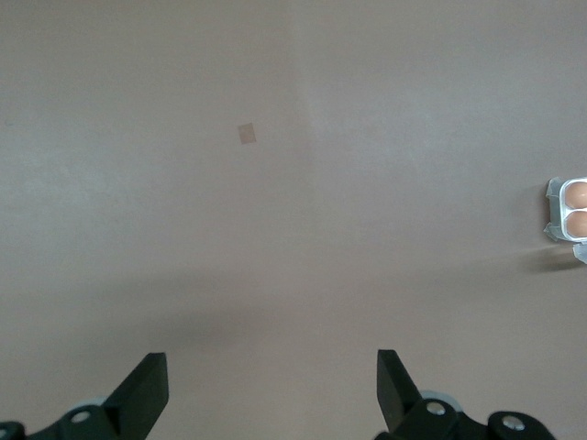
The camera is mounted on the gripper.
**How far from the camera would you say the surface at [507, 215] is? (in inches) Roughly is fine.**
23

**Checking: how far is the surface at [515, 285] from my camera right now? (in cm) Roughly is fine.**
59

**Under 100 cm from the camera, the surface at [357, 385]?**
Yes

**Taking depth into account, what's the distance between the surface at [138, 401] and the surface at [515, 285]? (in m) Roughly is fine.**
0.63

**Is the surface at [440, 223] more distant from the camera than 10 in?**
Yes

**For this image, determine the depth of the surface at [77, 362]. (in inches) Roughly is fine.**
23

